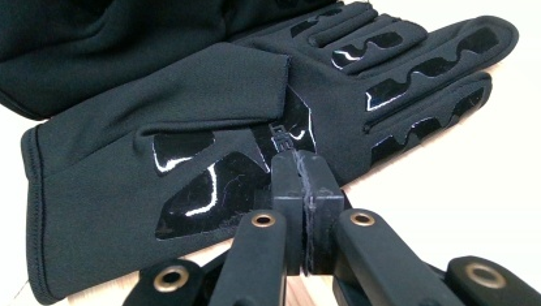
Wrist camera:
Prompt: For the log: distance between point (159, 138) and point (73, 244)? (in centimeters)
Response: From point (159, 138) to point (73, 244) it is 6.0 centimeters.

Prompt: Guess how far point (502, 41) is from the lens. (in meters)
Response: From the lens, point (502, 41) is about 0.148 meters away.

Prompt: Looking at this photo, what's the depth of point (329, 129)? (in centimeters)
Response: Point (329, 129) has a depth from the camera of 13.7 centimeters.

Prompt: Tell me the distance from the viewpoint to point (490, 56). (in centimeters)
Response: In camera coordinates, point (490, 56) has a depth of 14.7 centimeters.

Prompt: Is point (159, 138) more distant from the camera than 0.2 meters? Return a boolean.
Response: false

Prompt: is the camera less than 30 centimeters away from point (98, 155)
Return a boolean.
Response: true

